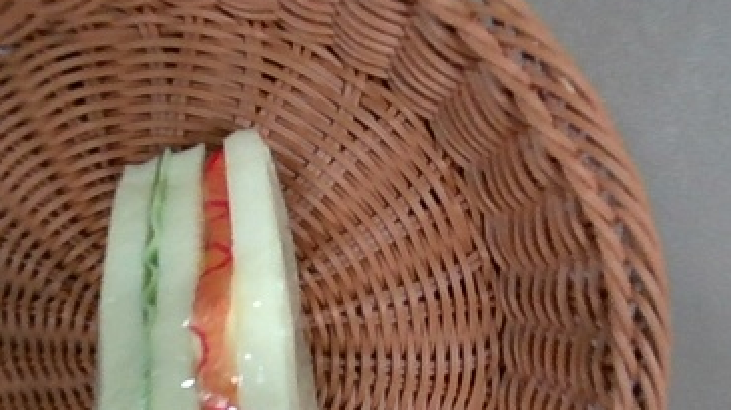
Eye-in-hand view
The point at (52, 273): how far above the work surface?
Its height is 1.7 cm.

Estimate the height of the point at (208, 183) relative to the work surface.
It's 4.9 cm up.

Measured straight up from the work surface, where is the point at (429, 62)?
It's 3.6 cm up.

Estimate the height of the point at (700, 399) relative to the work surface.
Its height is 0.0 cm.

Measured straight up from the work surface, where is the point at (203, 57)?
Its height is 1.5 cm.

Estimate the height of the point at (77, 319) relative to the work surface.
Its height is 1.7 cm.

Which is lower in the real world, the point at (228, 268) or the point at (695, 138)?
It's the point at (695, 138).

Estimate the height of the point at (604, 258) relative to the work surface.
Its height is 6.1 cm.

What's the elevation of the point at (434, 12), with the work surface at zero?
Its height is 5.6 cm.

